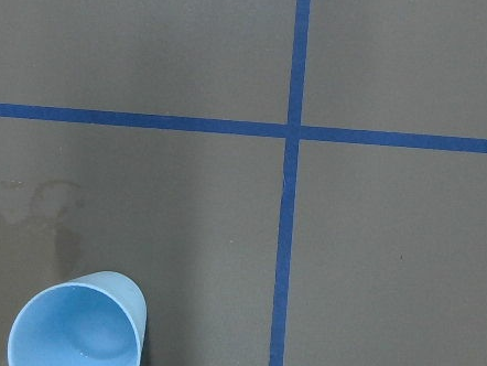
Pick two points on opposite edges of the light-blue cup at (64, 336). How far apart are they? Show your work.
Actual size ≈ 7.7 cm
Edges: (9, 336), (144, 336)
Size in the image = 144 - 9 = 135 px
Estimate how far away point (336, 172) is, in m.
0.369
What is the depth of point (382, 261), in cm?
36.5
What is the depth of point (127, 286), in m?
0.346
